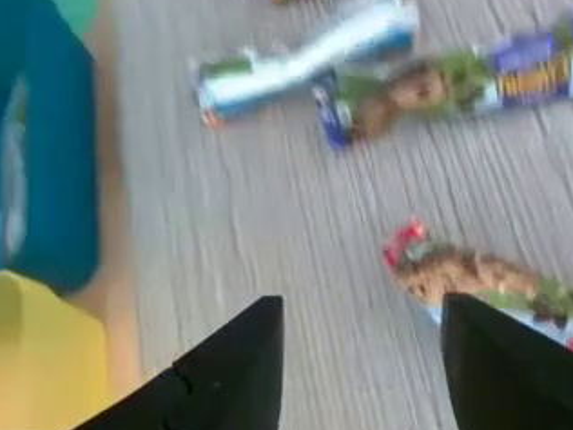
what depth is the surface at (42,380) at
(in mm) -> Maybe 257mm.
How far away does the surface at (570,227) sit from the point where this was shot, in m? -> I'd estimate 0.254m.
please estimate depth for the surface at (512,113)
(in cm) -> Estimated at 28.0cm.
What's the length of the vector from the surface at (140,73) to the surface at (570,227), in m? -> Just about 0.266m.
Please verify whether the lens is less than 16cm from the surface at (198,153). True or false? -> false
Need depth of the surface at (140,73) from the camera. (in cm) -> Close to 37.6cm.
